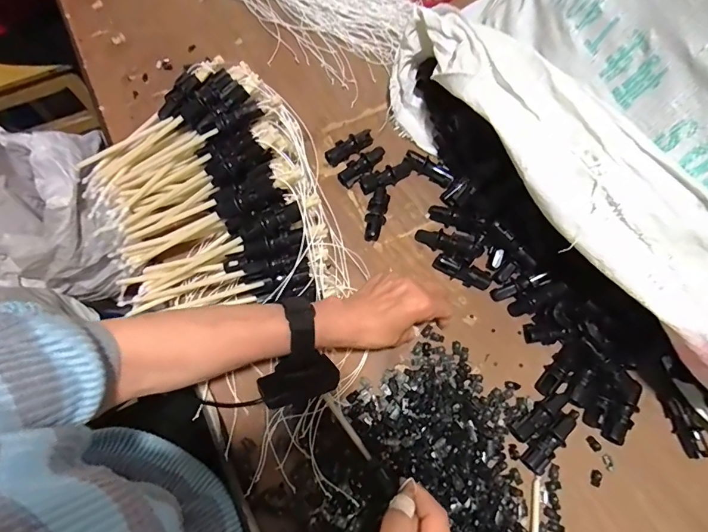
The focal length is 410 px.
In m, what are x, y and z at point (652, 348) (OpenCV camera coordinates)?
(0.306, 0.085, 0.425)

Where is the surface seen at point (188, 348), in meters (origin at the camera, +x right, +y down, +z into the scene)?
(-0.128, 0.063, 0.321)

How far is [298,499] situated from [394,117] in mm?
458

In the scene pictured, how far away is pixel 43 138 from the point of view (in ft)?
1.985

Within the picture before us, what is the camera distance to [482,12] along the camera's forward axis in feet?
1.773

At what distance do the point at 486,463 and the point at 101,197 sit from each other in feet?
1.639

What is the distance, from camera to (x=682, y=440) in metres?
0.433

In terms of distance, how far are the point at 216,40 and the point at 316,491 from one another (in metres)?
0.593

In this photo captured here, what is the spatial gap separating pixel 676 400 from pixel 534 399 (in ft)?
0.471

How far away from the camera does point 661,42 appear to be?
33.1cm

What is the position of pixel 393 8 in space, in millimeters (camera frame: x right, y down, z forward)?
(57, -374, 602)

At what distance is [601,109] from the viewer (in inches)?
14.42

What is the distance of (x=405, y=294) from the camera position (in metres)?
0.396

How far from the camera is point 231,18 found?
0.605 m

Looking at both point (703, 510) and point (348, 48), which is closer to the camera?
point (703, 510)

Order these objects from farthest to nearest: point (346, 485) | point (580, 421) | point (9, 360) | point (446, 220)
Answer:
point (446, 220)
point (580, 421)
point (346, 485)
point (9, 360)

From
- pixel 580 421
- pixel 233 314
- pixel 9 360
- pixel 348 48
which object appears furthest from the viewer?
pixel 348 48

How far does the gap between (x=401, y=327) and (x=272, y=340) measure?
123 mm

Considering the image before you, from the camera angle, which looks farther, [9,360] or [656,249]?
[656,249]

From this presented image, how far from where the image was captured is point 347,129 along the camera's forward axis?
556mm

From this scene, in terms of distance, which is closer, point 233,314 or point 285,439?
point 233,314

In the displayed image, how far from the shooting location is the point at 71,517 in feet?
0.651

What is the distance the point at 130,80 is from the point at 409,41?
372 millimetres
